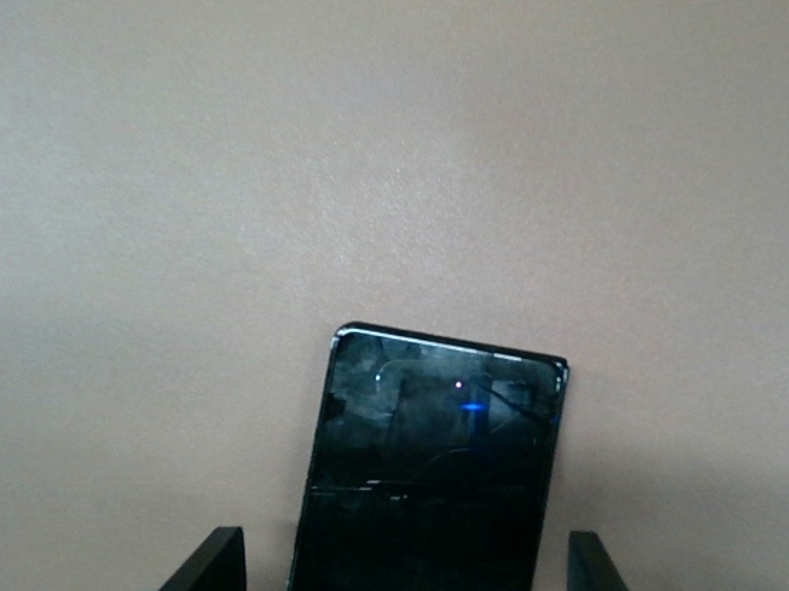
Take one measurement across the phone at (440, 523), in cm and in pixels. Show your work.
True span ≈ 7.1 cm
Endpoints: (304, 500), (537, 541)
Span in the image = √((537 − 304)² + (541 − 500)²) = 237 px
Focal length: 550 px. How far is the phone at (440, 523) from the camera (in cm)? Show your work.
Distance = focal length × true span ÷ span in the image = 550 × 7.1 ÷ 237 = 16.5 cm
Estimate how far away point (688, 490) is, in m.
0.168
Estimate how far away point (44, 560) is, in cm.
18.2
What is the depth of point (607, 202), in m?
0.174
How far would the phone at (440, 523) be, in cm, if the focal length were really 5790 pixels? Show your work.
Distance = focal length × true span ÷ span in the image = 5790 × 7.1 ÷ 237 = 173.5 cm
